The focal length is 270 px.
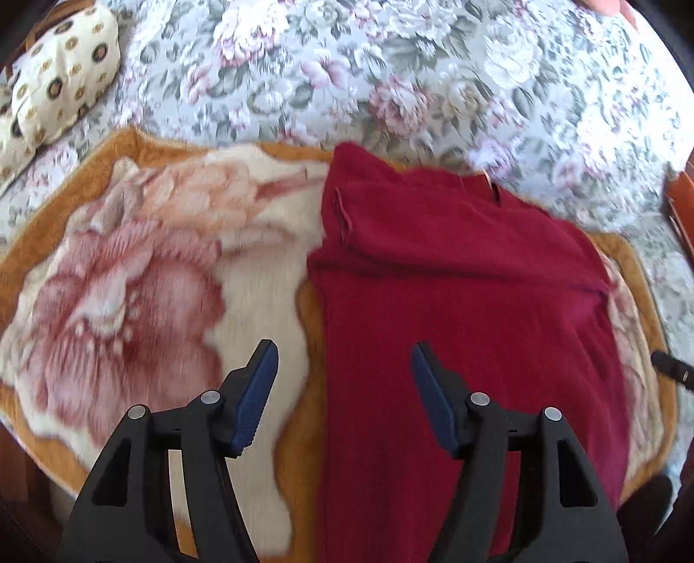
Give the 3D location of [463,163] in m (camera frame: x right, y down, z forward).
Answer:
(0.173, -0.174, 0.332)

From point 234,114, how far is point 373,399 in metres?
0.396

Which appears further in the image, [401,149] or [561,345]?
[401,149]

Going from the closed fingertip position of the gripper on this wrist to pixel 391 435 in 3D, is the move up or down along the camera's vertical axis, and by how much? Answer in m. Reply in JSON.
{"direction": "down", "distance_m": 0.055}

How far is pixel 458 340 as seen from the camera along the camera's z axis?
0.573 ft

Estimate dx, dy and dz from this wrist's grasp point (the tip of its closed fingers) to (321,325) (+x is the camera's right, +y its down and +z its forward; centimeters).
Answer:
(-1.6, -0.4, 6.2)

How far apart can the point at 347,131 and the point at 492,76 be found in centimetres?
23.7

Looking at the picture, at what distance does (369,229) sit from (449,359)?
4.57 inches

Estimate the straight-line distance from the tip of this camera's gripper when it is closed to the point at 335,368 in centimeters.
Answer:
3.5

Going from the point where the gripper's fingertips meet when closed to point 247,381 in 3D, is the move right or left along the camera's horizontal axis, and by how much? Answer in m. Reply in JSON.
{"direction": "left", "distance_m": 0.033}

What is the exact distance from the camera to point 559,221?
29.4cm

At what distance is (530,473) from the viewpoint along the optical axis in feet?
0.162

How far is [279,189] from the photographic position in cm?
27.7

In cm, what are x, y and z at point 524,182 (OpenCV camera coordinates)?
(28.6, -15.9, 33.0)

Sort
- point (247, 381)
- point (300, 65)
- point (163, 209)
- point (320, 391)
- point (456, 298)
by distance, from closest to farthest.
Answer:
point (247, 381), point (320, 391), point (456, 298), point (163, 209), point (300, 65)

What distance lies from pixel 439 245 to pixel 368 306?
81 mm

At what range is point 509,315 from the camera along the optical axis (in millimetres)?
188

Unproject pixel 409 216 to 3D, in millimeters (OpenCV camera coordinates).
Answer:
(58, -58, 224)

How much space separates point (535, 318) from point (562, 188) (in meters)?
0.305

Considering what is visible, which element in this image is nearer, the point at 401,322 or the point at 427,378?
the point at 427,378

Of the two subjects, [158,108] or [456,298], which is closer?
[456,298]

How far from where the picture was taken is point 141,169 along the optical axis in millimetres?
308

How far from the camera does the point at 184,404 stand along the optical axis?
0.140 meters

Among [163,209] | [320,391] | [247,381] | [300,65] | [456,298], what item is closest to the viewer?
[247,381]

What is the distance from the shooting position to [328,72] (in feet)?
0.895

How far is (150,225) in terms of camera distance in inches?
8.82

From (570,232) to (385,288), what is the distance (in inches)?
12.96
